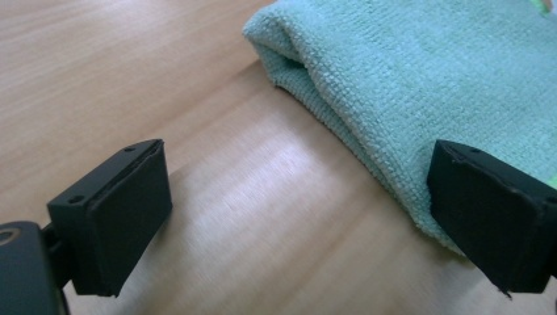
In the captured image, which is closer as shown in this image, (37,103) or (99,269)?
(99,269)

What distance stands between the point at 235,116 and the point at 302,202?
0.04m

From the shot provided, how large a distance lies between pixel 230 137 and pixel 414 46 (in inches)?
2.93

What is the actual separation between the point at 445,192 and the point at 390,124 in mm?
26

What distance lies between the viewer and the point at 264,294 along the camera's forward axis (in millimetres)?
88

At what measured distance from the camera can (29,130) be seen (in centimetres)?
10.7

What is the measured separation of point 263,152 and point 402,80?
0.179 feet

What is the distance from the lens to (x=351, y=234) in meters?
0.10

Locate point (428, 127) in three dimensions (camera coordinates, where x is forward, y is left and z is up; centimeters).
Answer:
(9.2, -4.9, 1.0)

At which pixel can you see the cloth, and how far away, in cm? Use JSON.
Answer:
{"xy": [422, 85], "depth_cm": 9.5}

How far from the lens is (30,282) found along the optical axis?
0.153ft

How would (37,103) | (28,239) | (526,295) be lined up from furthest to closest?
(37,103) > (526,295) > (28,239)

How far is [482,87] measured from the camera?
0.10 metres

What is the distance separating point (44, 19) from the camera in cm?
13.1

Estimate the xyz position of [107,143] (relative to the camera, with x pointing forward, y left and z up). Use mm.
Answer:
(106, 64, 5)

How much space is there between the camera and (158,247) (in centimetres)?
9.2

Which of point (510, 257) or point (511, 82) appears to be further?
point (511, 82)

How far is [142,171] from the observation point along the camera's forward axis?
74mm
